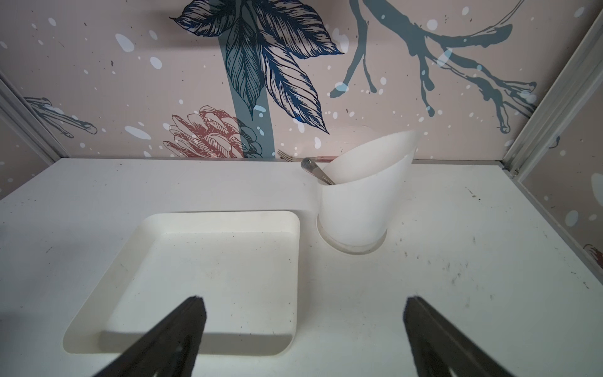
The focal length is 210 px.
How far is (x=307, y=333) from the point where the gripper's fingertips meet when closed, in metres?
0.212

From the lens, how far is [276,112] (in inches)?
18.87

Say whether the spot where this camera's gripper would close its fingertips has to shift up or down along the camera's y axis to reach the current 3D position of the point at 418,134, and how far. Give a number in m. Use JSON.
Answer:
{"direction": "up", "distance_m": 0.111}

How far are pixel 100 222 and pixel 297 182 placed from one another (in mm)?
390

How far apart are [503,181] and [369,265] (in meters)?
0.380

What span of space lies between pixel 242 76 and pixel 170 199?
11.12 inches

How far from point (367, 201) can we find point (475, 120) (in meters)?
0.394

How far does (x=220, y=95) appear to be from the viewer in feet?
1.518

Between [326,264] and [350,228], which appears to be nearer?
[350,228]

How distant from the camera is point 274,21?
0.378 meters

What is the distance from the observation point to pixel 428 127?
0.480 m

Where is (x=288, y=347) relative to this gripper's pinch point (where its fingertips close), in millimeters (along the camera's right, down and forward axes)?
(-16, 130, 160)

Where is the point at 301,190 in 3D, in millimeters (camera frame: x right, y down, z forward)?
(1, 6, 460)

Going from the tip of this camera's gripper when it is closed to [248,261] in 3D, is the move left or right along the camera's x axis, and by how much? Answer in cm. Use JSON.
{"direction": "left", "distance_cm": 8.4}

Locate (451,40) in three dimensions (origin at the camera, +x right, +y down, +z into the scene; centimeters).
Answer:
(27.1, -24.6, 38.0)

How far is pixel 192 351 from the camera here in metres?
0.095

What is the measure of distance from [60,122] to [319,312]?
738 mm

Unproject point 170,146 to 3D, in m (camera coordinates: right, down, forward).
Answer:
(-0.341, -0.097, 0.549)

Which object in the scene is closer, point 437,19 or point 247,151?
point 437,19

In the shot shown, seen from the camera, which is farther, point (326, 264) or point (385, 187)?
point (326, 264)

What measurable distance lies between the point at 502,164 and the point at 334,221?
500 millimetres

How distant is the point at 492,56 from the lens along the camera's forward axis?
0.390 meters

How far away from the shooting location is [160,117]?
1.651ft

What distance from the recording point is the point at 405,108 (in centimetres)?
46.0

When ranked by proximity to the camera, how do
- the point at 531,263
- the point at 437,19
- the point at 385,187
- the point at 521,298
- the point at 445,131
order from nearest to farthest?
the point at 385,187 → the point at 521,298 → the point at 531,263 → the point at 437,19 → the point at 445,131

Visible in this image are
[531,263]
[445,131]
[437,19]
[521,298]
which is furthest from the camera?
[445,131]

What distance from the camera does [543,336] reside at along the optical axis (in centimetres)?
26.4
